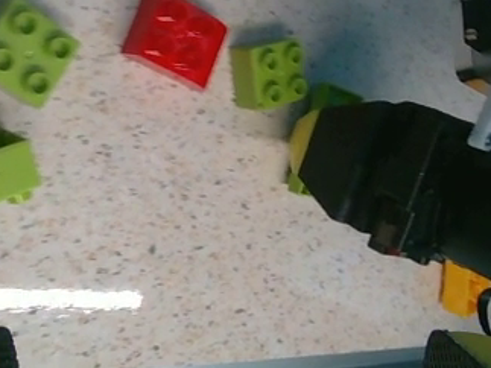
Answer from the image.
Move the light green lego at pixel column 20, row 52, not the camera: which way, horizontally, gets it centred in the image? Right.
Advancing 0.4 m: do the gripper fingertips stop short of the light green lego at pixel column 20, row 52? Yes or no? No.
